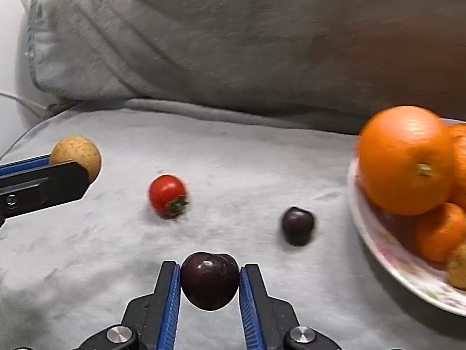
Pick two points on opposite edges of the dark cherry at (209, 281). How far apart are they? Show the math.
True size ~ 2.3 cm
Opposite edges: (209, 252), (209, 311)
Size in pixels = 311 - 252 = 59 px
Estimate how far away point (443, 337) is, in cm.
13.2
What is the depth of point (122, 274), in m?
0.23
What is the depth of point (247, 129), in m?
0.32
